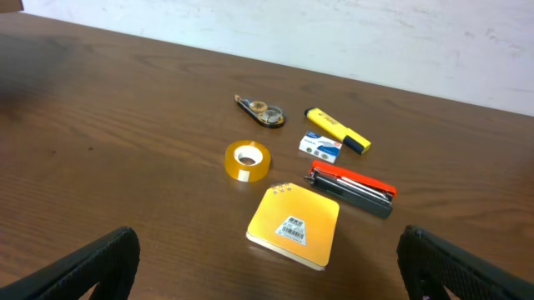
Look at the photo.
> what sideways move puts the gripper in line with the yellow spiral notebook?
Should be 2.7cm to the right.
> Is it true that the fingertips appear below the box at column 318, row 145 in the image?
Yes.
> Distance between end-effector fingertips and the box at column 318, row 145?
Distance is 28.5cm.
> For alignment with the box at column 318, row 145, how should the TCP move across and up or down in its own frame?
Shift 7.1cm to the right and 7.7cm down.
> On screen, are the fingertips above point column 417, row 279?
Yes.
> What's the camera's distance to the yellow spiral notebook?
26.6cm.
